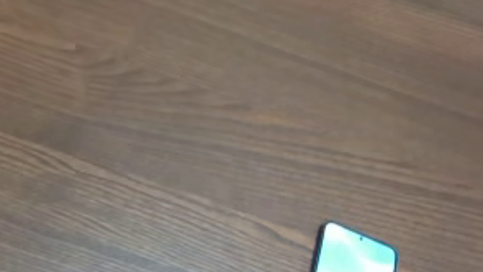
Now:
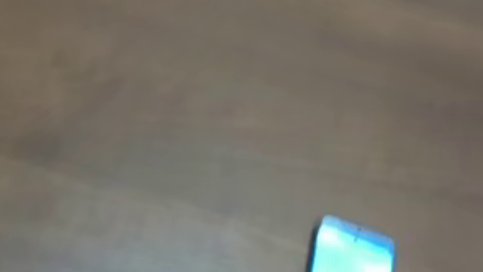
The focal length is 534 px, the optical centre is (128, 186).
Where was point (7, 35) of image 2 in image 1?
[30, 21]
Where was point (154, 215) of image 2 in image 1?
[166, 203]
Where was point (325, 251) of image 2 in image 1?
[330, 248]
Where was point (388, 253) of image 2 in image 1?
[392, 254]
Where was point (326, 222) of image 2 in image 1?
[332, 223]
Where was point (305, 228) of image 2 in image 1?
[312, 223]
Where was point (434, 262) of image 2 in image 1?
[437, 263]
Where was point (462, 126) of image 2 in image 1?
[471, 132]
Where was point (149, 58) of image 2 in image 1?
[167, 50]
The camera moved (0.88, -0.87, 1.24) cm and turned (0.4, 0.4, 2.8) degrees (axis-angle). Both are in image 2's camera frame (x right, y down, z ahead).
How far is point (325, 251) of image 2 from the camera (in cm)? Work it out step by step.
Match in image 1: (330, 248)
Lens distortion: small
Without the rotation = (330, 248) rotated by (-0.4, -0.4, -2.8) degrees = (329, 242)
Shift in y = 242 - 251 = -9 px, too small to triangulate
Estimated depth ≈ 47.3 cm
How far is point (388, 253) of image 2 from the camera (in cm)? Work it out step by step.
Match in image 1: (392, 254)
Lens distortion: small
Without the rotation = (392, 254) rotated by (-0.4, -0.4, -2.8) degrees = (391, 245)
Shift in y = 245 - 253 = -8 px, too small to triangulate
Estimated depth ≈ 48.3 cm
